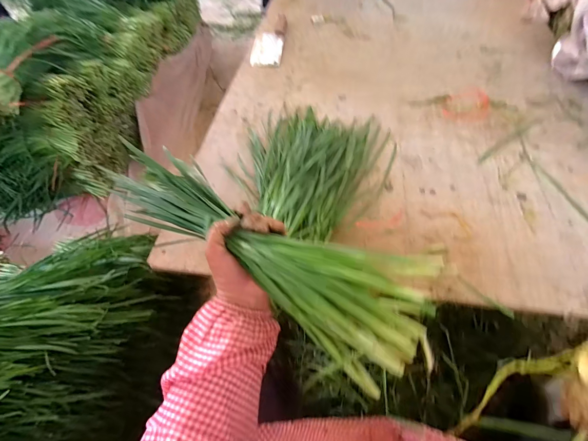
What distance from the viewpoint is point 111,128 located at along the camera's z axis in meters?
1.093

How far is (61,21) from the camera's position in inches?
40.28

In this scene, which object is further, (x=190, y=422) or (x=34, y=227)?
(x=34, y=227)

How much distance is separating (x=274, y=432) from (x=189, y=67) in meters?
1.508

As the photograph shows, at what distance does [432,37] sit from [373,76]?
291 mm

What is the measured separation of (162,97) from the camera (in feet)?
4.168

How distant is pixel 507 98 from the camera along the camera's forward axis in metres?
0.728

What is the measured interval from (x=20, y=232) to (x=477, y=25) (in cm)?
166.0

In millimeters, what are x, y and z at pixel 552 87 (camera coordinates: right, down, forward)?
(625, -321, 732)

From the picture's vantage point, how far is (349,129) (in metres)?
0.701

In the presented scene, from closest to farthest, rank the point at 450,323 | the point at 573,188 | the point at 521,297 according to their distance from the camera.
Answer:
the point at 521,297 < the point at 573,188 < the point at 450,323

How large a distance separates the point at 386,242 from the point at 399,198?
10.7 centimetres

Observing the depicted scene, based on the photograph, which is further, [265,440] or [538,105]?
[538,105]

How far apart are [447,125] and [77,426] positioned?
913 millimetres

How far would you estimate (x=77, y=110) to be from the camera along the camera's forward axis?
0.945m

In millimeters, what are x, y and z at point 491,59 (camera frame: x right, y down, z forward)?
(535, -437, 820)

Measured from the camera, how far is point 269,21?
1.085 meters

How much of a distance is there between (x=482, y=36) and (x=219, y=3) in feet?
5.825

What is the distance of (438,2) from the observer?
1060mm

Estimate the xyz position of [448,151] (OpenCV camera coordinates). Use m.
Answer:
(0.332, -0.148, 0.649)

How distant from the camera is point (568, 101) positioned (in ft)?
2.284

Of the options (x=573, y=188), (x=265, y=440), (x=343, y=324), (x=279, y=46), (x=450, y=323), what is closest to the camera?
(x=343, y=324)
